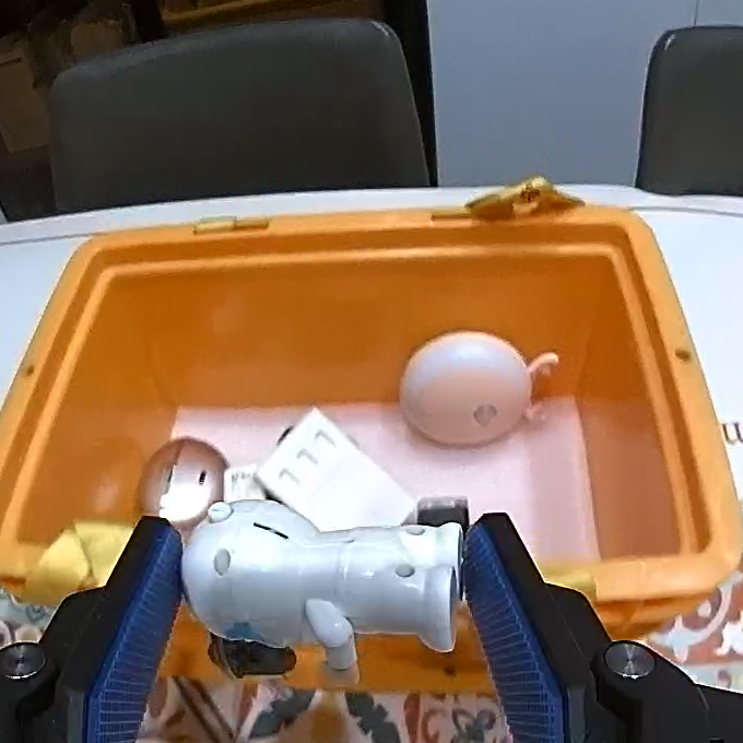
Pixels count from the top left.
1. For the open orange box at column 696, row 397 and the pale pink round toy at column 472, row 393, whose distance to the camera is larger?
pale pink round toy
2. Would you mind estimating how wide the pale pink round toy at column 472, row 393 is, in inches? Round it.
3
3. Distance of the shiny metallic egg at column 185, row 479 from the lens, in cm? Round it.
36
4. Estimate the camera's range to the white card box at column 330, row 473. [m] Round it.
0.34
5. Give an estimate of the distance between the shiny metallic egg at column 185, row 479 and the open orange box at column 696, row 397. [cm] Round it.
26
